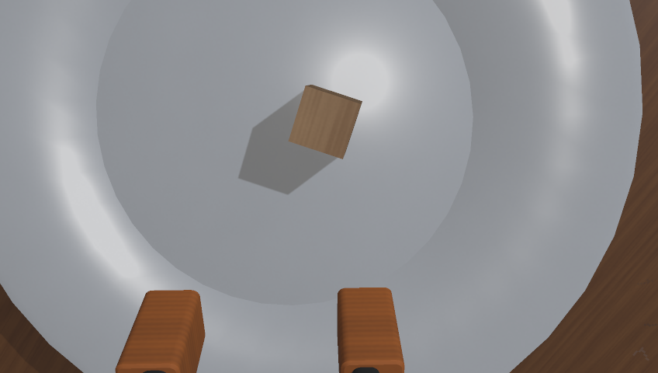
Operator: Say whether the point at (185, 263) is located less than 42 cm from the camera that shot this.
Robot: yes
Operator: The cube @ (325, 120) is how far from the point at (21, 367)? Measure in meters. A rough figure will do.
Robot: Roughly 0.15 m in a straight line.
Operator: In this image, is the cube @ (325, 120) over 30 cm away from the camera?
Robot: no
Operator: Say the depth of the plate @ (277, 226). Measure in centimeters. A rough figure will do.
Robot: It's 20 cm away.
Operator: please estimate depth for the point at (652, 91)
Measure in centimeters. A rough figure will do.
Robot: It's roughly 18 cm from the lens.
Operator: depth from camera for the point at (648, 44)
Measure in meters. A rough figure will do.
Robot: The depth is 0.18 m.
